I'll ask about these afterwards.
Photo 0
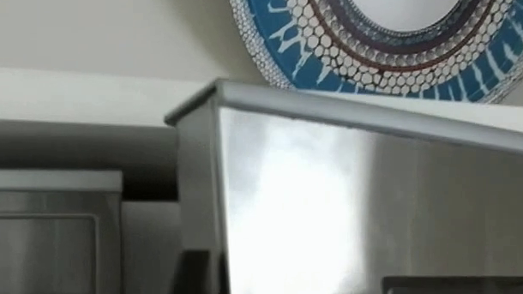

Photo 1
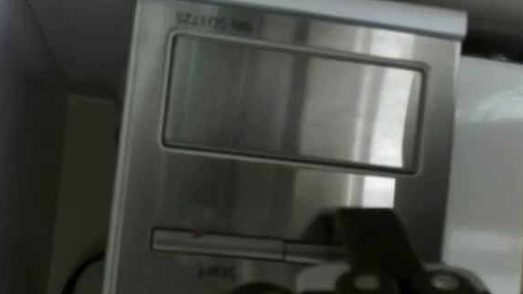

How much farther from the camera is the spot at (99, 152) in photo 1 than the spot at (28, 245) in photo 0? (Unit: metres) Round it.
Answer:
0.29 m
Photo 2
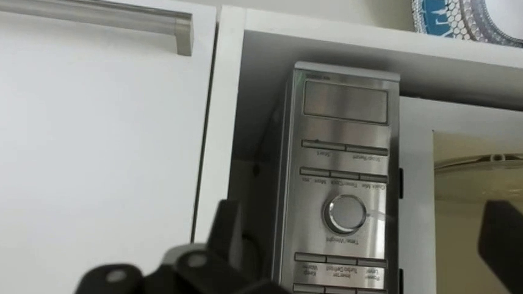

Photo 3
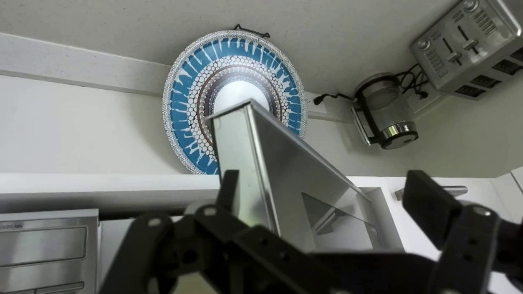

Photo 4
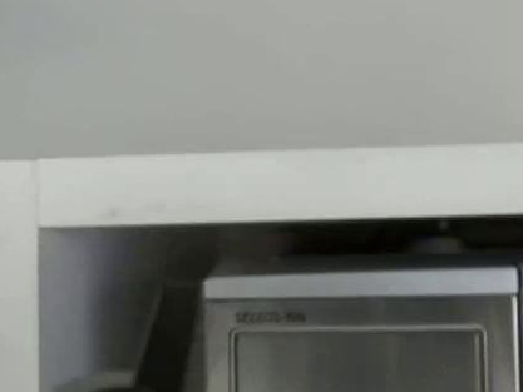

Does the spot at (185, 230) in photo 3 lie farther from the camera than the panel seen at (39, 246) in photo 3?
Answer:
Nope
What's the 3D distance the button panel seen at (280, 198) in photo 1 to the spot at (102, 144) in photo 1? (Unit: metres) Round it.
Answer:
0.35 m
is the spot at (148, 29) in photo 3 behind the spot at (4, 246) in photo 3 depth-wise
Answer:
Yep
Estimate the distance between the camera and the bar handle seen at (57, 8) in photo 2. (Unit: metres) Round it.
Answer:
0.30 m
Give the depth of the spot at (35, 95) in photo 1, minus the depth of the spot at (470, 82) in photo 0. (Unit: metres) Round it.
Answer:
-0.44 m
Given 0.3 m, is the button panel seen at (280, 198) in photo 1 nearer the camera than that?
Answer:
Yep
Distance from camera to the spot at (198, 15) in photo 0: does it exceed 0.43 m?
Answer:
Yep
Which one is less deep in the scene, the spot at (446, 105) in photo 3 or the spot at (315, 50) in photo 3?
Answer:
The spot at (315, 50) in photo 3
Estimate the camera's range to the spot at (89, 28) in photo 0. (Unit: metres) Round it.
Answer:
0.64 m
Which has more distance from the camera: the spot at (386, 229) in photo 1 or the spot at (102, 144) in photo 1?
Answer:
The spot at (102, 144) in photo 1
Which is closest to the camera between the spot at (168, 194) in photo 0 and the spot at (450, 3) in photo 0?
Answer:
The spot at (168, 194) in photo 0
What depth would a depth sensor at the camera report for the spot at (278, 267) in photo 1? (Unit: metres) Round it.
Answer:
0.17 m
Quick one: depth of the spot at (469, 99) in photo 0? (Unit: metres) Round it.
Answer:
0.75 m
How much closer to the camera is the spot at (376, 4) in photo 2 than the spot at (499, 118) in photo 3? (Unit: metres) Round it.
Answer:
0.23 m
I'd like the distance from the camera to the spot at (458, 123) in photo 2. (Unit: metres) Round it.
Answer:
0.39 m
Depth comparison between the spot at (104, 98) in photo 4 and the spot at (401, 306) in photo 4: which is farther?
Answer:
The spot at (104, 98) in photo 4
